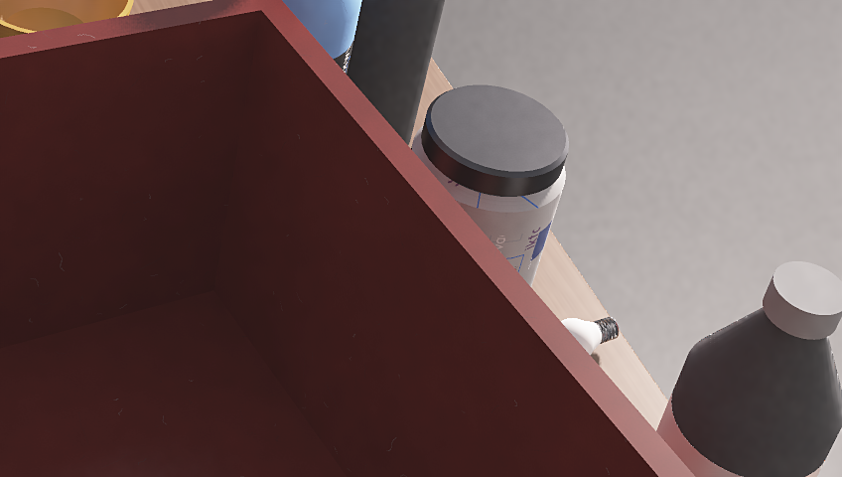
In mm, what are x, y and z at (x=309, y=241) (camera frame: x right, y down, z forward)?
(-49, 2, 801)

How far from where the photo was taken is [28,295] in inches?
32.54

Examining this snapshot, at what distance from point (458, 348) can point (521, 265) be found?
0.488 ft

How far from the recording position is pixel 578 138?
2457mm

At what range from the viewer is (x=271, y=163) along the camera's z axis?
2.671 ft

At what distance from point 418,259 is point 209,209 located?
163 mm

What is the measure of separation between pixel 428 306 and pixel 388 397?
0.062 meters

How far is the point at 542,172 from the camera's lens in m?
0.824

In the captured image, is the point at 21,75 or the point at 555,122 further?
the point at 555,122

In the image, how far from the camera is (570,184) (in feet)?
7.802

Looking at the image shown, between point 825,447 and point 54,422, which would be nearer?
point 825,447

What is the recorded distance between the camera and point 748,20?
9.098ft

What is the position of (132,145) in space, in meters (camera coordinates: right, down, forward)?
(-0.126, -0.041, 0.801)

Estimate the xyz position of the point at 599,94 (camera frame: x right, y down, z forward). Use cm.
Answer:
(24.8, -20.0, 254.5)

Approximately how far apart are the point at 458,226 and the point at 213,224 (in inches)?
7.64

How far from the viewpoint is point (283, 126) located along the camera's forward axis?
79.7cm

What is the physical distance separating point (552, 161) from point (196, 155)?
0.162 metres

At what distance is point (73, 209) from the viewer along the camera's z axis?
80.6 cm

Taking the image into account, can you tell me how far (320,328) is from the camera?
0.811 meters

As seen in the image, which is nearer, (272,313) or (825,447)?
(825,447)

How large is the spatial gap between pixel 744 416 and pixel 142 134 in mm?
287
